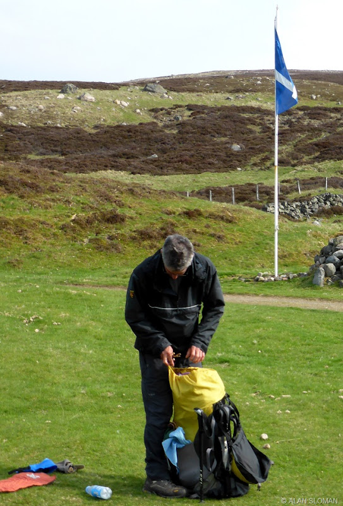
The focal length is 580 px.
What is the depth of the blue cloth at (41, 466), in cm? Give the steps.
Edges: (30, 471), (53, 461)
Actual size ~ 28.8 cm
Size in pixels = sqrt((53 - 30)**2 + (471 - 461)**2) = 25 px
Depth = focal length * actual size / size in pixels = 580 * 28.8 / 25 = 668.2 cm
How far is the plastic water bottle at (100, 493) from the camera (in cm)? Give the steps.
Edges: (85, 489), (112, 494)
Actual size ~ 27.3 cm
Size in pixels = sqrt((112 - 85)**2 + (494 - 489)**2) = 27 px
Depth = focal length * actual size / size in pixels = 580 * 27.3 / 27 = 586.4 cm
